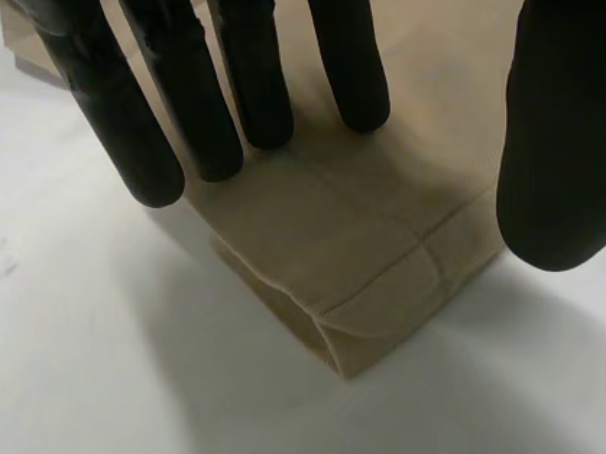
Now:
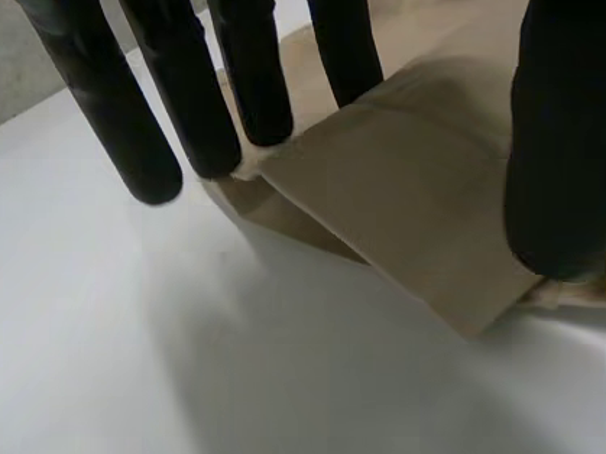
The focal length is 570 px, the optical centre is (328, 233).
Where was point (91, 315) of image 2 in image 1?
[67, 130]
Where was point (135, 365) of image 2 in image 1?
[101, 150]
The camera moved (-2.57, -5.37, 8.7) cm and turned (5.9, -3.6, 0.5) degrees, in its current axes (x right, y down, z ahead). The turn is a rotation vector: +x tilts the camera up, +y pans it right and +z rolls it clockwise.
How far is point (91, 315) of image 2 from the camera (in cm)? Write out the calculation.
In image 1: (67, 130)
Lens distortion: small
Corrected for the turn = (67, 130) rotated by (-5.9, 3.6, -0.5) degrees = (112, 194)
Parallax in y = 194 − 315 = -121 px
Pixels from centre = 194 − 233 = -39 px
Depth = (focal length × move down − pixels from centre × move ahead) / parallax = (570 × (-5.37) − (-39) × 8.7) / (-121) = (-3060.9 − (-339.3)) / (-121) = -2721.6 / (-121) = 22.5 cm
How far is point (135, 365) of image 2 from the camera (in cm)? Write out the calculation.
In image 1: (101, 150)
Lens distortion: small
Corrected for the turn = (101, 150) rotated by (-5.9, 3.6, -0.5) degrees = (143, 212)
Parallax in y = 212 − 365 = -153 px
Pixels from centre = 212 − 233 = -21 px
Depth = (focal length × move down − pixels from centre × move ahead) / parallax = (570 × (-5.37) − (-21) × 8.7) / (-153) = (-3060.9 − (-182.7)) / (-153) = -2878.2 / (-153) = 18.8 cm
